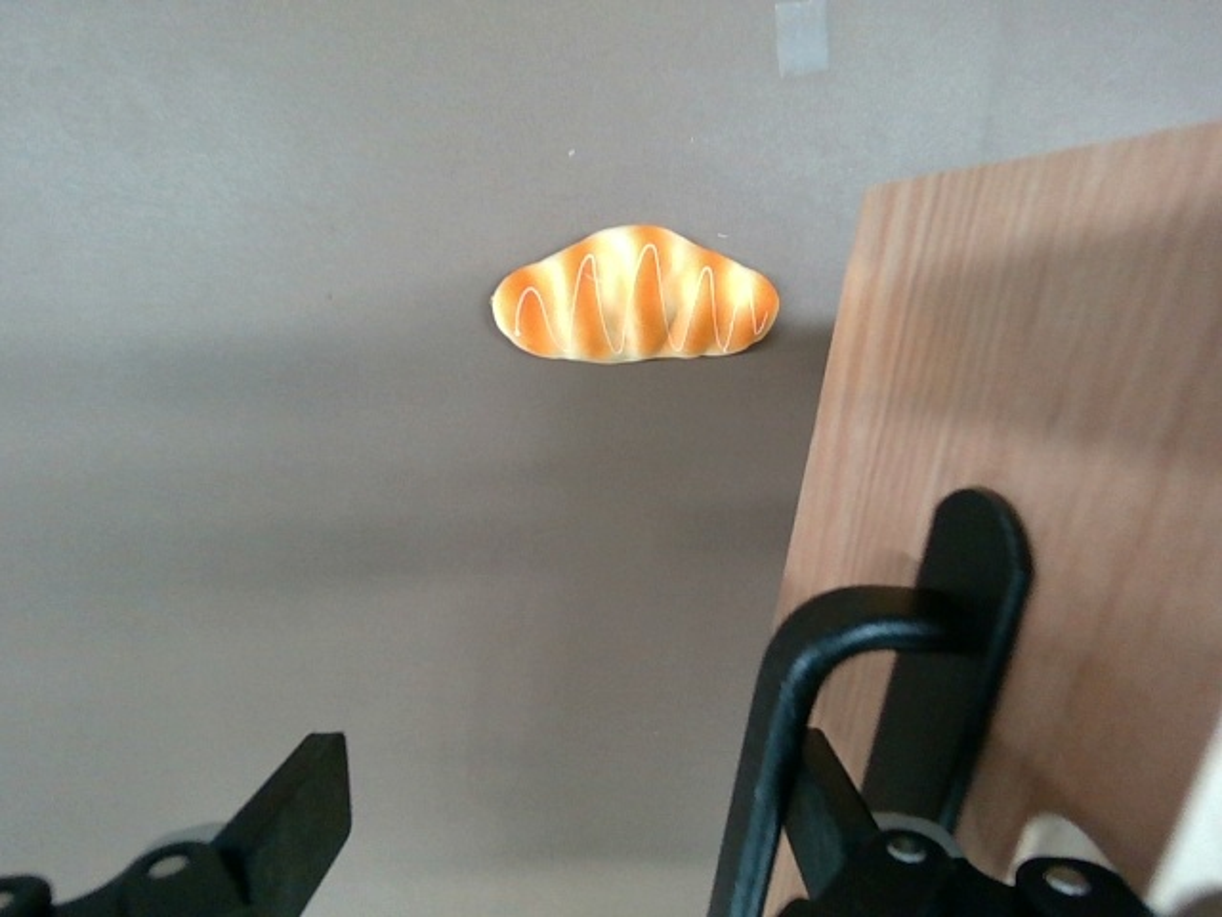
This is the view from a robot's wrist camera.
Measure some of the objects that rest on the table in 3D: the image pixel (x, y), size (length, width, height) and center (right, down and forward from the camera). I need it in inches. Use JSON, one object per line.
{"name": "orange toy bread", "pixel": [627, 293], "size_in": [5.1, 2.3, 1.5], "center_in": [0.4, -3.0, 13.8]}

